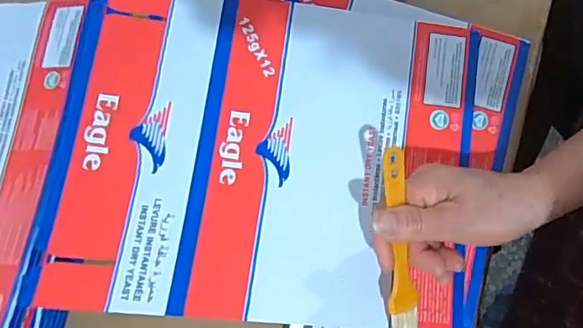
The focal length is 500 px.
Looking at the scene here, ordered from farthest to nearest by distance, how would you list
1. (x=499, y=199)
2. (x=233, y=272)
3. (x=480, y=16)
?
(x=480, y=16) > (x=233, y=272) > (x=499, y=199)

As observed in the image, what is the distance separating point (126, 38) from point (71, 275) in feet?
0.544

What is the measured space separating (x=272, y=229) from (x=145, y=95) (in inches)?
5.28

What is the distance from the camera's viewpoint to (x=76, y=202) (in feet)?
1.244

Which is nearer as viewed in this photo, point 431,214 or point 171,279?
point 431,214

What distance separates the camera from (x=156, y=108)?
38.5 centimetres

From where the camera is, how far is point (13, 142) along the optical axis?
470 mm

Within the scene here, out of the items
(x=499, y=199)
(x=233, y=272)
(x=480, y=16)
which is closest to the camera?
(x=499, y=199)

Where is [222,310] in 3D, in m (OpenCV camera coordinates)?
(-0.042, 0.096, 0.365)

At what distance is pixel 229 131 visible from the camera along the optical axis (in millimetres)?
385

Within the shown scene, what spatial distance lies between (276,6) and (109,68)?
5.08 inches

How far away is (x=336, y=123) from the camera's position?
0.384 m

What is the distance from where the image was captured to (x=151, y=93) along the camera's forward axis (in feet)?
1.267

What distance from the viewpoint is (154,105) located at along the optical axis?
385 millimetres

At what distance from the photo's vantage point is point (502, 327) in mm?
528

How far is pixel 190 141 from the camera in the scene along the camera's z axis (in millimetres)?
385

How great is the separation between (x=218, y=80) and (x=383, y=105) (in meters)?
0.126

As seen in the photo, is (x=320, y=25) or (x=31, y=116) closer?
(x=320, y=25)

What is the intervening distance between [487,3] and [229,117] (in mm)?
262

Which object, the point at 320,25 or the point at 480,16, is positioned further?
the point at 480,16

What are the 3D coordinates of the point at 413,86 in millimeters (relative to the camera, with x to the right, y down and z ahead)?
(97, -61, 382)

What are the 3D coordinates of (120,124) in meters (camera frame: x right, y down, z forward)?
(-0.117, -0.031, 0.385)

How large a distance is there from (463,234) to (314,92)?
156mm
